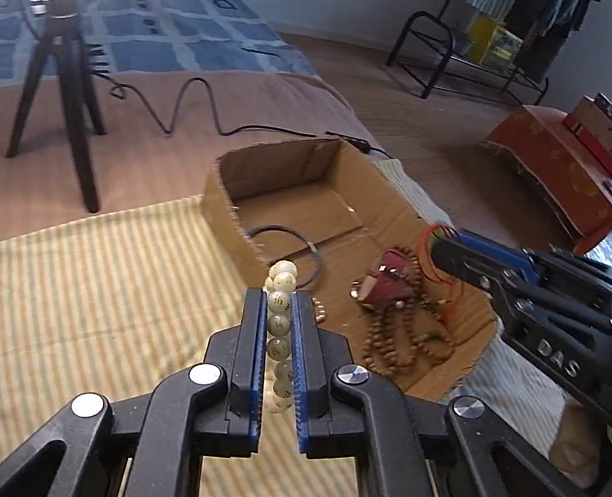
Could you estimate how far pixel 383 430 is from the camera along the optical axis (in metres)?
0.064

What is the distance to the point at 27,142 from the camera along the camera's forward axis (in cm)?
31.7

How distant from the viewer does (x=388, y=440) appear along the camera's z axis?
0.061m

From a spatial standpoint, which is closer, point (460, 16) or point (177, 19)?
point (177, 19)

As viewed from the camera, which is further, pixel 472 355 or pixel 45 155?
pixel 45 155

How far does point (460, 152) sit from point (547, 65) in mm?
1315

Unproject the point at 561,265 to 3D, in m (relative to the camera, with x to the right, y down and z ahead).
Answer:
(0.146, 0.014, 0.180)

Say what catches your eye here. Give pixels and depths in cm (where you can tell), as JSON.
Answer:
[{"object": "red pouch", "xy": [389, 283], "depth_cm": 30.7}, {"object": "pale bead bracelet", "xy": [282, 308]}, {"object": "dark ring", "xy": [291, 247]}, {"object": "cardboard box", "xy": [274, 168], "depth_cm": 37.0}, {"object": "brown bead necklace", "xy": [403, 340]}, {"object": "black tripod", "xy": [73, 97], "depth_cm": 24.8}]

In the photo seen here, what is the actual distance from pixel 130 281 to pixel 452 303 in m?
0.294

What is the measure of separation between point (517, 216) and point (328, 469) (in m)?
1.364

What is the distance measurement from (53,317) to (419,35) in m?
1.998

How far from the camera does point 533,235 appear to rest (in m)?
1.270

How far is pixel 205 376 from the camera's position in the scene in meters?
0.078

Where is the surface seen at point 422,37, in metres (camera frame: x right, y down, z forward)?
(0.620, -1.053, 1.648)

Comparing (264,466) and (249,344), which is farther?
(264,466)

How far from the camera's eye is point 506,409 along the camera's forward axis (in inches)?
13.02

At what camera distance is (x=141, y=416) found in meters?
0.067

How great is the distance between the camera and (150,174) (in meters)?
0.360
